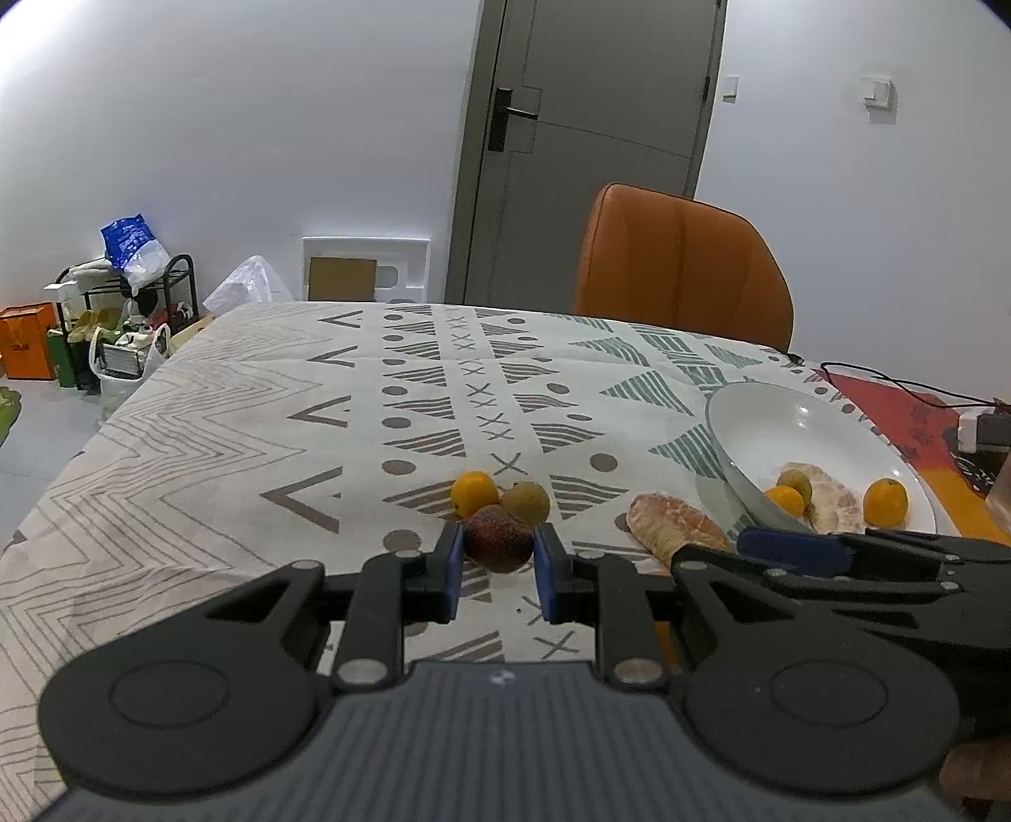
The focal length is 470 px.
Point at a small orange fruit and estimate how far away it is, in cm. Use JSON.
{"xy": [474, 493], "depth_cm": 22.9}
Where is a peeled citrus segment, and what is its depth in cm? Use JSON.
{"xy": [673, 528], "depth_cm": 23.3}
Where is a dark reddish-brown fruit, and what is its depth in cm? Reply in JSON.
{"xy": [498, 537], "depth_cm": 14.4}
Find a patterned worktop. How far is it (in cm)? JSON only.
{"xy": [354, 405], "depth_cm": 30.5}
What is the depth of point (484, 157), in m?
1.41
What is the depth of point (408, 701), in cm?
5.3
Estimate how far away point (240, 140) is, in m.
1.23
